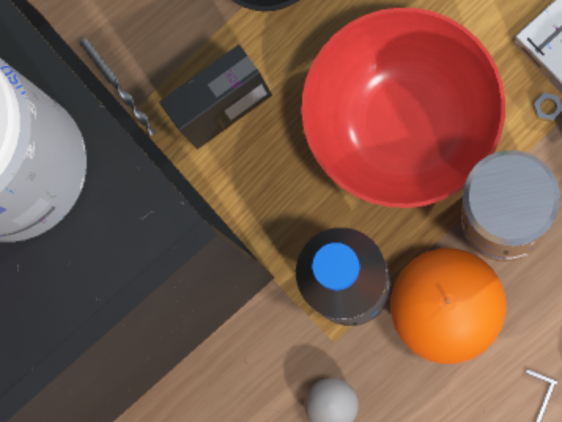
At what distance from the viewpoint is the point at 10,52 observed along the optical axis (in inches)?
34.10

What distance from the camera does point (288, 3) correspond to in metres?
1.116

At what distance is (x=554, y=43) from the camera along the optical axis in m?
1.095

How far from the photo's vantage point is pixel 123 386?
102.7 centimetres

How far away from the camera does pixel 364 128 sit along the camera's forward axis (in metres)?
1.127

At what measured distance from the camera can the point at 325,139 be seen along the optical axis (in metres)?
1.106

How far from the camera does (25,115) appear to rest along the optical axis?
733 mm
